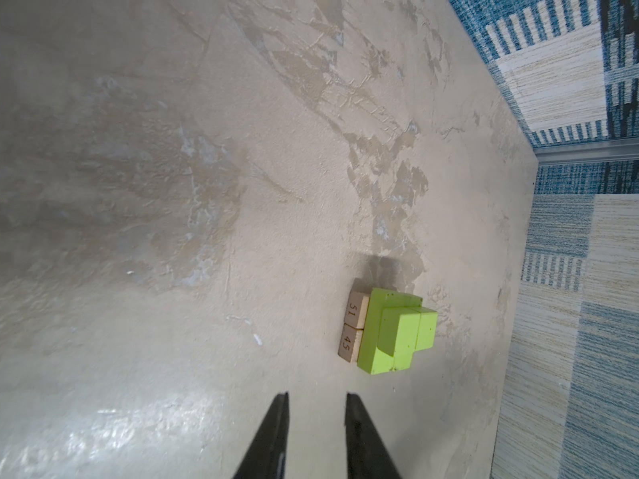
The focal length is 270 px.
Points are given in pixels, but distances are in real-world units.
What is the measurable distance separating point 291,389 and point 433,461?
1.050 ft

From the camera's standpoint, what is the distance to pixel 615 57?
36.4cm

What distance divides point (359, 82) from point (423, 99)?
99 mm

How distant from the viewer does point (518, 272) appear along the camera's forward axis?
0.578 metres

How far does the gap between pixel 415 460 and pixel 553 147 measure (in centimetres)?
66.9

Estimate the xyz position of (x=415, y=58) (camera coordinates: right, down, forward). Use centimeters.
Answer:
(9.3, -16.3, 25.3)

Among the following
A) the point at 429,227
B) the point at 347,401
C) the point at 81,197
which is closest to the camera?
the point at 347,401

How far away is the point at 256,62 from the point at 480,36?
0.379m

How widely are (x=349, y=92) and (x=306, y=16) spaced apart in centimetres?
5.3

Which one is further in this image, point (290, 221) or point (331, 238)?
point (331, 238)

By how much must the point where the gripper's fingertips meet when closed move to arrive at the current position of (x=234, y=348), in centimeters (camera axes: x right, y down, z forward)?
(-5.0, 1.3, 6.7)

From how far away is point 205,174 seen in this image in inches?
5.53

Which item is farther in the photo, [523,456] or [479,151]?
[523,456]

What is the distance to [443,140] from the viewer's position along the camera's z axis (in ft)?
1.006

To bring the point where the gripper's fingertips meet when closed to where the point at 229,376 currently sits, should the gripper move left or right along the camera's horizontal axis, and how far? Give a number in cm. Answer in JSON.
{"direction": "left", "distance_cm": 5.3}

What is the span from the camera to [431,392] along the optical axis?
0.355 m

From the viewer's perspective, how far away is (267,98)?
0.520 feet

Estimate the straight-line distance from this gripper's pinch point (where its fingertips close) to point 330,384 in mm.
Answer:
142

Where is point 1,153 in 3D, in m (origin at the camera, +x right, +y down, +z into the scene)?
(-0.114, -0.029, 0.094)

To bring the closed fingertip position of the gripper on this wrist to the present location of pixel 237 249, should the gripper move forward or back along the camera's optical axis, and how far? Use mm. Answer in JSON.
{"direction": "forward", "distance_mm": 61}

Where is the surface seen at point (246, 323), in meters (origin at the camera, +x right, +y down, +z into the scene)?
(-0.045, 0.048, 0.166)

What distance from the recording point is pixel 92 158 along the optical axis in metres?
0.111

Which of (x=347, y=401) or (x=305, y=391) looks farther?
(x=305, y=391)

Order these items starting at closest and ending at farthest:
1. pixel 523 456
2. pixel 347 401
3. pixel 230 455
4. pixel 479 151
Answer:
1. pixel 347 401
2. pixel 230 455
3. pixel 479 151
4. pixel 523 456

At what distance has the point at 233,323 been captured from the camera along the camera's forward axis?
0.527ft

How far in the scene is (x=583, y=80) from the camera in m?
0.410

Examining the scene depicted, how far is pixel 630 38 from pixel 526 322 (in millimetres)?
511
